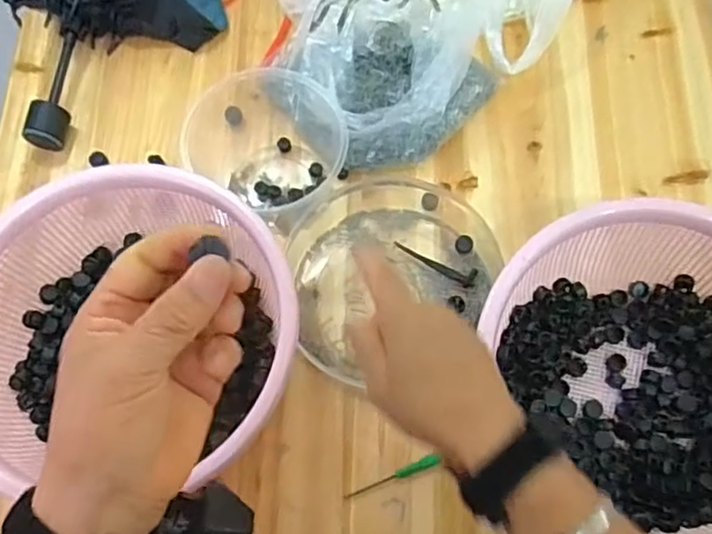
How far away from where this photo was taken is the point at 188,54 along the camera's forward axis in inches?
28.66

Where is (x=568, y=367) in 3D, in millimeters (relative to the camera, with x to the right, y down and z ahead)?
(194, 93, 558)

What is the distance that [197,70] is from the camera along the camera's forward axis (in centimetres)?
72.1

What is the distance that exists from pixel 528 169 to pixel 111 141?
1.426ft

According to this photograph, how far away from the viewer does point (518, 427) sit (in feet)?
1.011

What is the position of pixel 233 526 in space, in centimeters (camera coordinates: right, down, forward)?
(-6.2, 13.2, 30.9)

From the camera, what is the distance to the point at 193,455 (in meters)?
0.298

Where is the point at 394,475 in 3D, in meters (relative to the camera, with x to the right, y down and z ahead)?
(0.034, 0.186, 0.543)

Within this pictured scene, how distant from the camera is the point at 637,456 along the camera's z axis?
0.517 meters

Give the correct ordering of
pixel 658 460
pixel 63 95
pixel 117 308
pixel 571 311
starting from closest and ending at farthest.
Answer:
pixel 117 308 → pixel 658 460 → pixel 571 311 → pixel 63 95

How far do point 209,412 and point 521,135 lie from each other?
483 millimetres

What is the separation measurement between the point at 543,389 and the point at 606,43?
40.2 centimetres

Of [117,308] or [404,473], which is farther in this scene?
[404,473]

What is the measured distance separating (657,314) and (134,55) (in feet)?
1.998

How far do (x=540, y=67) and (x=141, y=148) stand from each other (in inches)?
16.98

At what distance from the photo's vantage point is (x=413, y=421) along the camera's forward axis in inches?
12.89

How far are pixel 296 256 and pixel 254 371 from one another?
0.133m

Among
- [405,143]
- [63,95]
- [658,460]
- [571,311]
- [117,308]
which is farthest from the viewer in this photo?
[63,95]

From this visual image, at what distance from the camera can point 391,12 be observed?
2.200 feet

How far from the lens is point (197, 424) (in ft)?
0.992

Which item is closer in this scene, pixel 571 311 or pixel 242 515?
pixel 242 515

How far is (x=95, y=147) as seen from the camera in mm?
683

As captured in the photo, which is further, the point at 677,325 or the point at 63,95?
the point at 63,95
